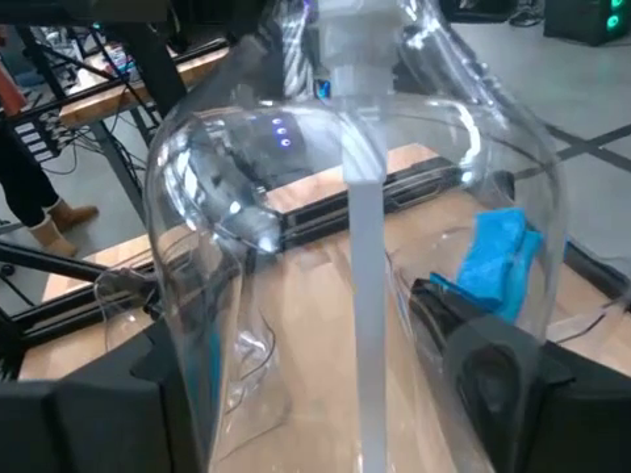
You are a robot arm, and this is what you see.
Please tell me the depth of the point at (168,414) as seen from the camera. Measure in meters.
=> Somewhere near 0.059 meters.
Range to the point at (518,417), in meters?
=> Around 0.070 meters.
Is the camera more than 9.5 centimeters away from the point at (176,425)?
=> no
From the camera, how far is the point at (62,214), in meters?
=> About 2.565 meters from the camera.
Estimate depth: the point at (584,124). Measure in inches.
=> It's about 97.5 inches away.
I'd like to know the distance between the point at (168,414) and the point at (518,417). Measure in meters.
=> ~0.054 meters
